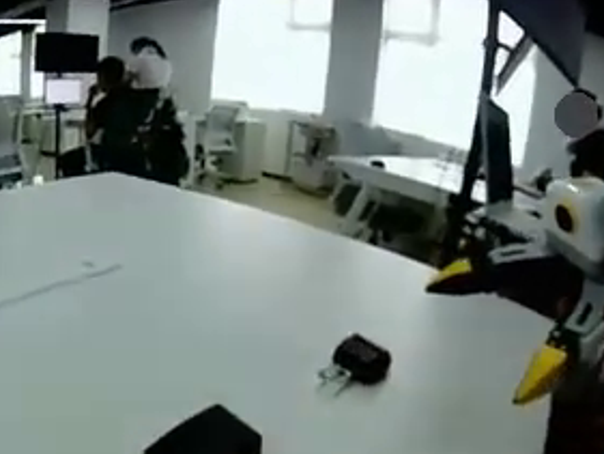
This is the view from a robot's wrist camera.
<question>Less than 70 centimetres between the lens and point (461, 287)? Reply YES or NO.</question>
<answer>YES.</answer>
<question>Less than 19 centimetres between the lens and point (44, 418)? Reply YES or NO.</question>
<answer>NO.</answer>
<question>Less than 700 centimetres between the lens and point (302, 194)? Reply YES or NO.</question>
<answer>YES.</answer>
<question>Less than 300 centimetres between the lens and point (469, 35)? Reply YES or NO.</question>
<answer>NO.</answer>
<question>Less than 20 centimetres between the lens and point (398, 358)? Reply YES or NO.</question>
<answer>NO.</answer>
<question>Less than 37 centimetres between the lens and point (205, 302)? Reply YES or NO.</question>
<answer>NO.</answer>
